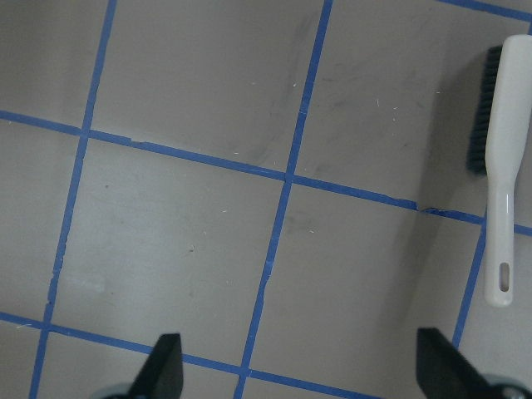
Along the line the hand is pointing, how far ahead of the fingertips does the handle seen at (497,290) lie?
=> about 0.203 metres
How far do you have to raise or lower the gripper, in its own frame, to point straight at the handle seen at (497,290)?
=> 0.049 metres down
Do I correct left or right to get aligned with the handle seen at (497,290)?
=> right
